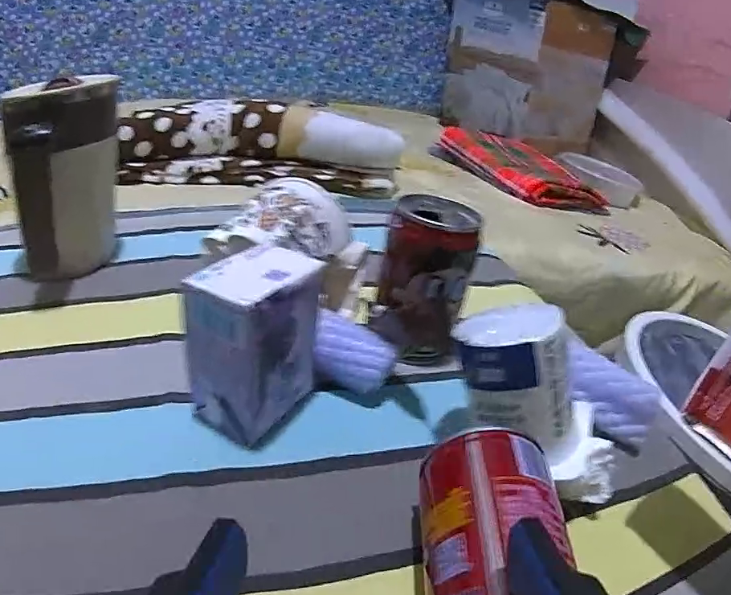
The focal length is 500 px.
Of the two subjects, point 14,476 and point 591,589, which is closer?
point 591,589

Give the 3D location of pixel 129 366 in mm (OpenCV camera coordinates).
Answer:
(-125, 32, 240)

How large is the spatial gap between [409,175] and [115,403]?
0.770 metres

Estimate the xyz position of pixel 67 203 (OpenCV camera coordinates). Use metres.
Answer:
(-0.191, -0.070, 0.277)

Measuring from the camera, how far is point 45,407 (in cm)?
20.2

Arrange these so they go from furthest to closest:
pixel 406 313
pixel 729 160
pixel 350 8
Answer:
pixel 350 8
pixel 729 160
pixel 406 313

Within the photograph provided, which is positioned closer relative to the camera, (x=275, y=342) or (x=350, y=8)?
(x=275, y=342)

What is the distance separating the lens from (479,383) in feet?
0.635

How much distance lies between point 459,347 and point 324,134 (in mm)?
611

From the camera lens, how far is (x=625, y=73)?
1.309 meters

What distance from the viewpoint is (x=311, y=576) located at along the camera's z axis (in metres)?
0.155

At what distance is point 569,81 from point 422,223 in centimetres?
123.3

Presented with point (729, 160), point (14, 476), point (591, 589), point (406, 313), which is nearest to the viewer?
point (591, 589)

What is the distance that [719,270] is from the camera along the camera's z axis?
2.828 feet

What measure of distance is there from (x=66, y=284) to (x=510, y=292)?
1.088 feet

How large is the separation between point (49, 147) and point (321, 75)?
129.5 cm

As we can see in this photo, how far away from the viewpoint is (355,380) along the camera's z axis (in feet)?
0.783

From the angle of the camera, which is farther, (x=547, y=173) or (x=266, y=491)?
(x=547, y=173)

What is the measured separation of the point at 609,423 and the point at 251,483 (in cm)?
19.0

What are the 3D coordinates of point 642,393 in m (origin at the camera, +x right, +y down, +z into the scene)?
(0.152, 0.047, 0.239)

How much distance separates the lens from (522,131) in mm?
1245

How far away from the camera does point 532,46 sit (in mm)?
1119

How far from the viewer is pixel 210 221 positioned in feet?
1.350
